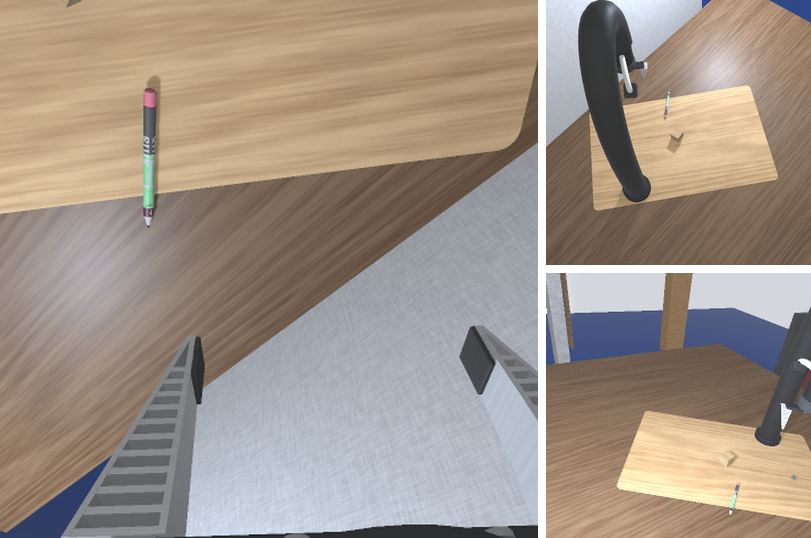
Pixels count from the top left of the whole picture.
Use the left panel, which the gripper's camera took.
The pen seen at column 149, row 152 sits 32.6 cm from the camera.
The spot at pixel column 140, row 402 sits 51.9 cm from the camera.
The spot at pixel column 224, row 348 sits 47.2 cm from the camera.
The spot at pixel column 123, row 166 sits 34.0 cm from the camera.
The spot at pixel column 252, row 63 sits 30.1 cm from the camera.
